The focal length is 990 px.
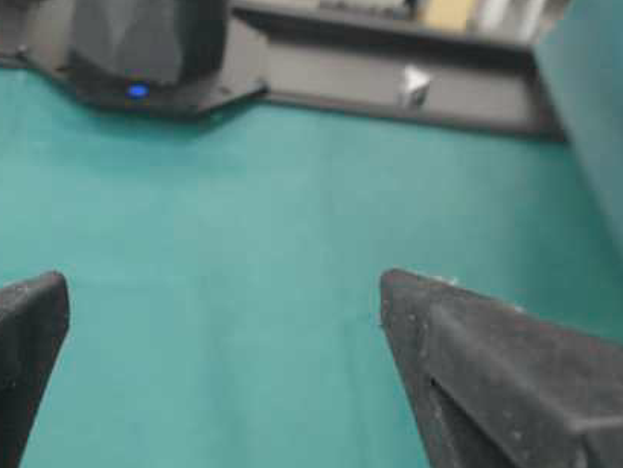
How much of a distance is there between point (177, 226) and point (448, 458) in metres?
0.512

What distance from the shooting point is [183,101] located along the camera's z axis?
0.718m

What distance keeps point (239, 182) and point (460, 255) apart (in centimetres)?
15.8

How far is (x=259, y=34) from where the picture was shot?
0.805 meters

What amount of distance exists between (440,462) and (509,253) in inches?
22.54

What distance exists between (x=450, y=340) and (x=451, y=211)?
597 mm

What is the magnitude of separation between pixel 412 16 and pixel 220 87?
1.263 feet

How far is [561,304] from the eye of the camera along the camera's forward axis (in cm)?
66.8

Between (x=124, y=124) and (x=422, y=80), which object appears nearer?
(x=124, y=124)

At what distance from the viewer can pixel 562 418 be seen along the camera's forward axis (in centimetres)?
9.9

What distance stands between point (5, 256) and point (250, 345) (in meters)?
0.152

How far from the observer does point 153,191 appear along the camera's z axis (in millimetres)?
657

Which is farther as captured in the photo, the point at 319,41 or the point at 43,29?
the point at 319,41

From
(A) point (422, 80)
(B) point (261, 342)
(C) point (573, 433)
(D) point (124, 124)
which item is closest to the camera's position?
(C) point (573, 433)

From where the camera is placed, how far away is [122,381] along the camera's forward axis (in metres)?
0.520

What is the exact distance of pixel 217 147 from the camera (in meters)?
0.711

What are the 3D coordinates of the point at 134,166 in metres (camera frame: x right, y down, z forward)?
(-0.120, -0.046, 0.672)

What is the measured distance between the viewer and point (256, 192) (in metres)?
0.683

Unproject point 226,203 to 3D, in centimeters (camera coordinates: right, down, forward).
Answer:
(-5.7, -2.0, 66.6)

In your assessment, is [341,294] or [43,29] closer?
[341,294]

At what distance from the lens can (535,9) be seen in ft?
5.694

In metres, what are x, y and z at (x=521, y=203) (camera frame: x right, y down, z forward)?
(0.155, -0.022, 0.749)

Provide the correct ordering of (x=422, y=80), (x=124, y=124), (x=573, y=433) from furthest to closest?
(x=422, y=80) → (x=124, y=124) → (x=573, y=433)
